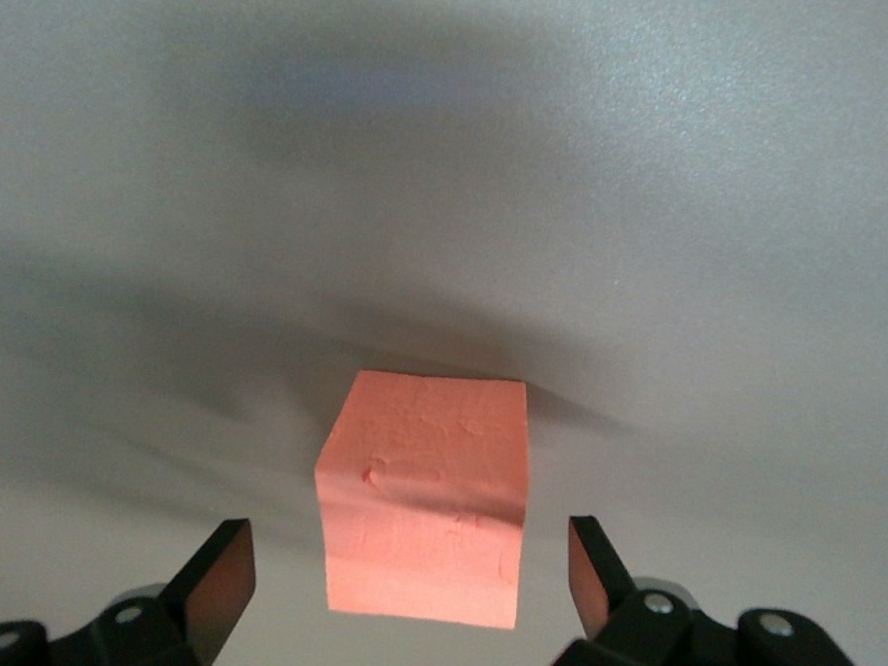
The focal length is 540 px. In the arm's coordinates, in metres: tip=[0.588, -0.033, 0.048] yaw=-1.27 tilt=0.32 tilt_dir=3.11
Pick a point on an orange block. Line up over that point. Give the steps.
Orange block: pixel (428, 496)
Where the gripper would land: (412, 530)
Gap right in the image: about 0.007 m
Gap up in the image: about 0.022 m
Image right, in the arm's axes = (cos(yaw), sin(yaw)) = (cos(-1.27), sin(-1.27)) = (0.296, -0.955)
Image up, in the arm's axes = (-sin(yaw), cos(yaw)) = (0.955, 0.296)
Move = gap right * image right + gap up * image up = 0.007 * (0.296, -0.955) + 0.022 * (0.955, 0.296) = (0.023, 0.000) m
Target = tip + move = (0.588, -0.033) + (0.023, 0.000) = (0.611, -0.033) m
Distance to move = sqrt(0.023^2 + 0.000^2) = 0.023 m
Lined up before the move (within 0.02 m)? 0.023 >= 0.02, so no
